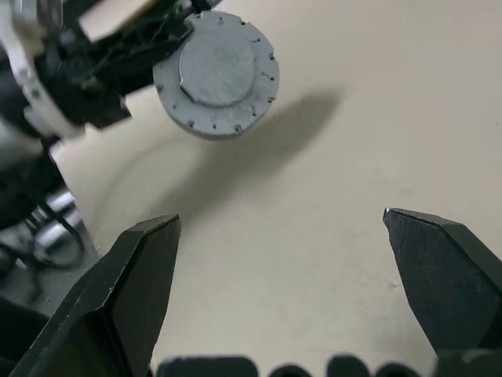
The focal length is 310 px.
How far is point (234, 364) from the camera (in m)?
0.054
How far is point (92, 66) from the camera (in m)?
0.192
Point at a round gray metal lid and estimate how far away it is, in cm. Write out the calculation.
Location: (216, 86)
Endpoints: (178, 49), (266, 110)
Apparent span = √((266 - 178)² + (110 - 49)²) = 107 px
True span ≈ 7.2 cm
Depth = focal length · true span / apparent span = 310 · 7.2 / 107 = 20.9 cm
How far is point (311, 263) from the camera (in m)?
0.179
